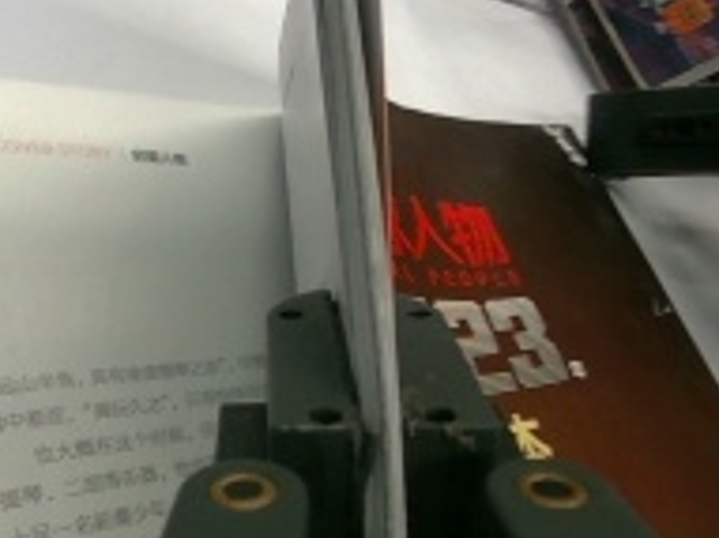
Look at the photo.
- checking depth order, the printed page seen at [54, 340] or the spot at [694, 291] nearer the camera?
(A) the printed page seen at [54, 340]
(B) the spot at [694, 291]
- A
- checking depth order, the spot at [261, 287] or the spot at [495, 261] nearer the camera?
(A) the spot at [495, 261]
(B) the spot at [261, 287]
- B
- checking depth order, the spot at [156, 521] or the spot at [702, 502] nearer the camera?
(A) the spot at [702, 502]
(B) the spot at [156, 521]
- B
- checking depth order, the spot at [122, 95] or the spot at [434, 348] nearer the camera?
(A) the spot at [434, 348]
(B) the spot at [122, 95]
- A
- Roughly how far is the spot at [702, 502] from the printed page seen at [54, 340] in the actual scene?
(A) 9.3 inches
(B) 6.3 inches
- B
